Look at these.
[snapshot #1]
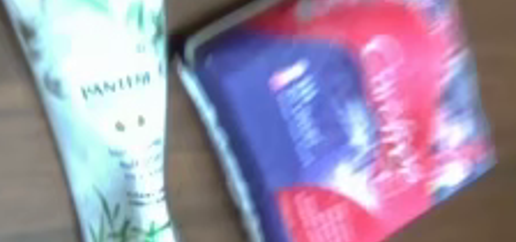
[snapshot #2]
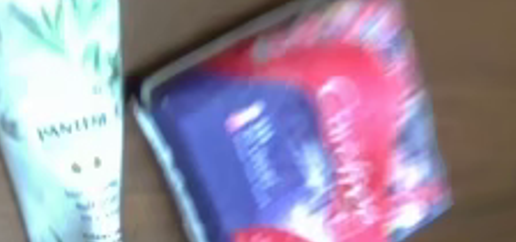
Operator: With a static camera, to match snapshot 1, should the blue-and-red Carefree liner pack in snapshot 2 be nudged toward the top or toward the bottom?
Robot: toward the top
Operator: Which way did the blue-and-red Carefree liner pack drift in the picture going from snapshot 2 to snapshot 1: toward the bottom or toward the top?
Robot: toward the top
